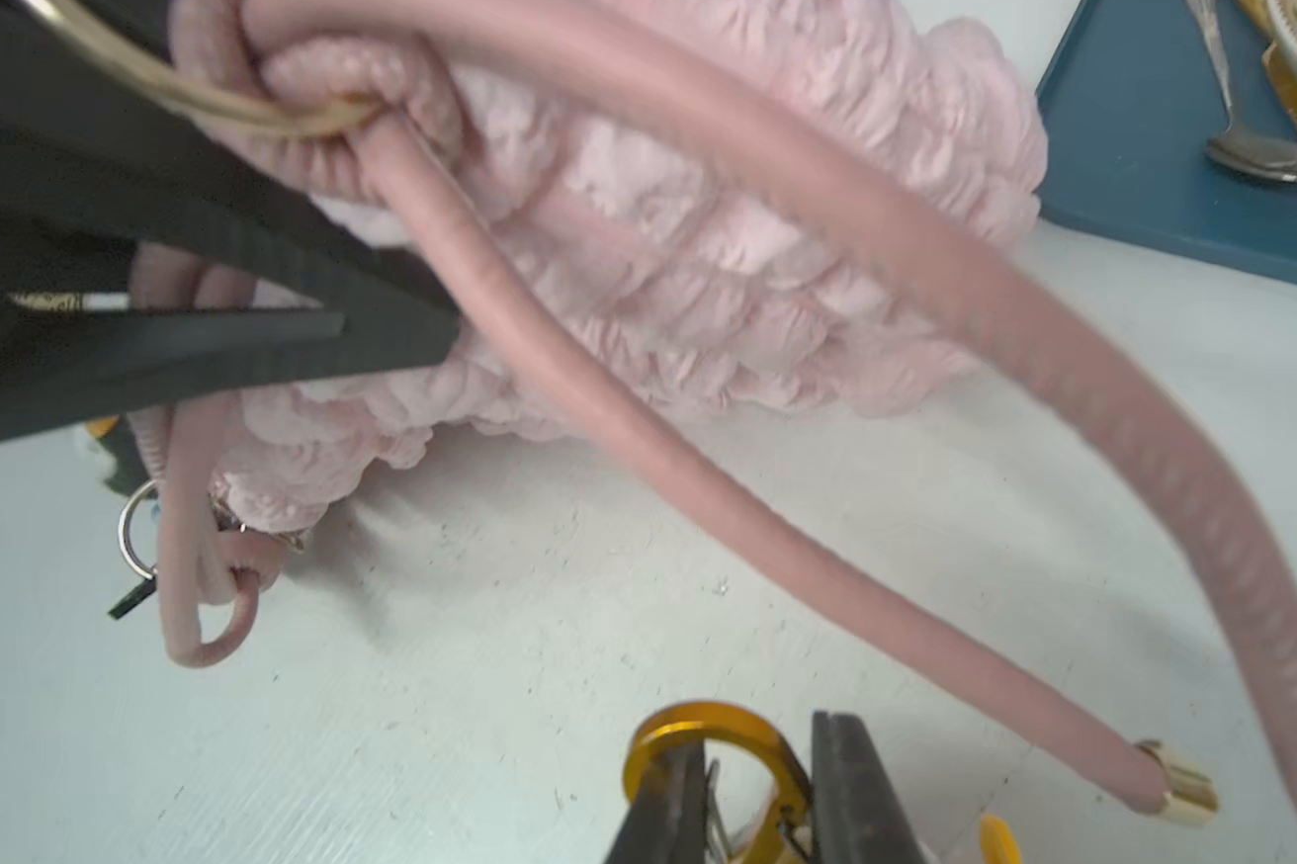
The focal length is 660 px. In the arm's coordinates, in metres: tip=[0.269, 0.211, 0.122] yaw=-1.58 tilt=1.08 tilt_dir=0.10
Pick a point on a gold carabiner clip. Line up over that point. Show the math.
Gold carabiner clip: at (707, 716)
Going straight down, the gripper lands at: (727, 744)
Gap right in the picture ≈ -0.002 m
Gap up in the picture ≈ 0.003 m
Picture right, in the arm's axes = (cos(yaw), sin(yaw)) = (cos(-1.58), sin(-1.58)) = (-0.009, -1.000)
Picture up, in the arm's axes = (-sin(yaw), cos(yaw)) = (1.000, -0.009)
Move = gap right · picture right + gap up · picture up = -0.002 · (-0.009, -1.000) + 0.003 · (1.000, -0.009) = (0.003, 0.002) m
Goal = tip + move = (0.269, 0.211) + (0.003, 0.002) = (0.272, 0.213) m
Distance to move = √(0.003² + 0.002²) = 0.004 m
Lined up already (within 0.02 m)? 0.004 < 0.02, so yes
